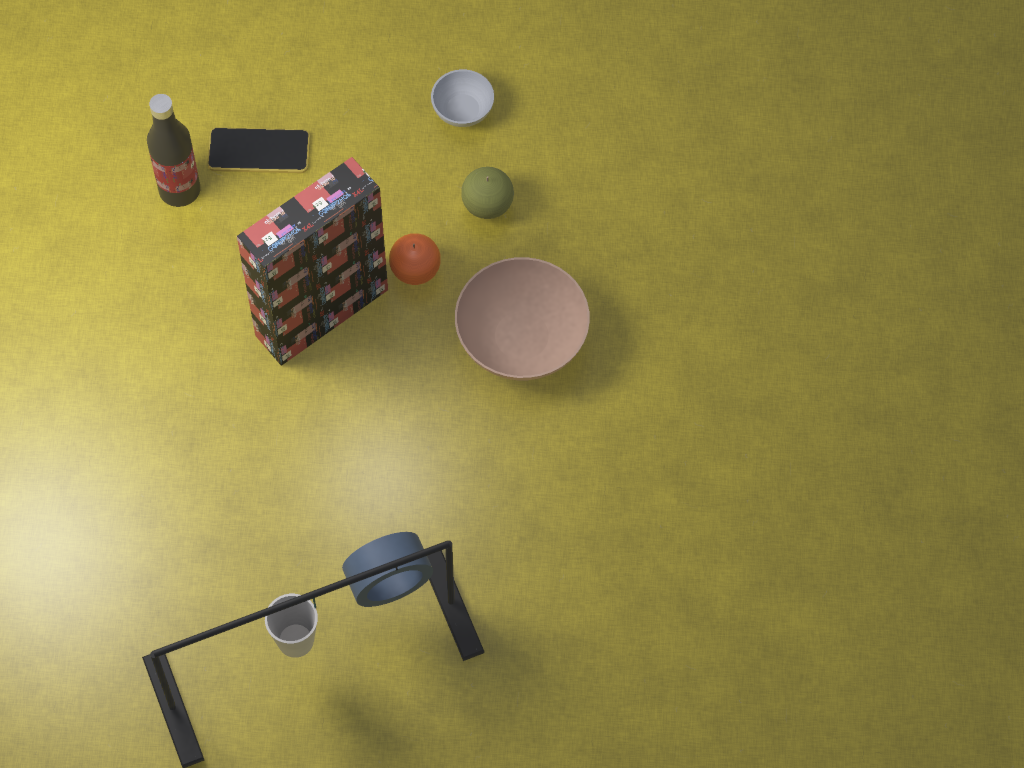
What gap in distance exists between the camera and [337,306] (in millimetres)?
3562

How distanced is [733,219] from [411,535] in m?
0.730

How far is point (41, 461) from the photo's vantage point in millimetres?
3522

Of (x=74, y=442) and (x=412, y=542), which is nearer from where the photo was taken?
(x=412, y=542)

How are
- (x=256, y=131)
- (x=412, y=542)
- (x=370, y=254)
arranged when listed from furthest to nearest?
(x=256, y=131), (x=370, y=254), (x=412, y=542)

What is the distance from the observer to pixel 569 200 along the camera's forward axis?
3.699m

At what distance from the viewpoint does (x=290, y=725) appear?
3366 millimetres

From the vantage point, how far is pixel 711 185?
3.711 m

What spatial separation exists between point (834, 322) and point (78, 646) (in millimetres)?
1123

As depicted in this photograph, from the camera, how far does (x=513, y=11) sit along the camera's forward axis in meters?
3.834

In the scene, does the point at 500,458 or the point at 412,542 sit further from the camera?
the point at 500,458

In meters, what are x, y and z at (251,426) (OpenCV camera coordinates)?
(-0.355, 0.058, 3.546)

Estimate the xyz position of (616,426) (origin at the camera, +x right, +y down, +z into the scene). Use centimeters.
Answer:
(14.3, 5.8, 354.9)

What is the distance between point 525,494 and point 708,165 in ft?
1.886

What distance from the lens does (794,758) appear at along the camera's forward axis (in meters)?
3.351

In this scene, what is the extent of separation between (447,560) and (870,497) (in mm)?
611

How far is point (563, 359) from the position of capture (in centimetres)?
356.3
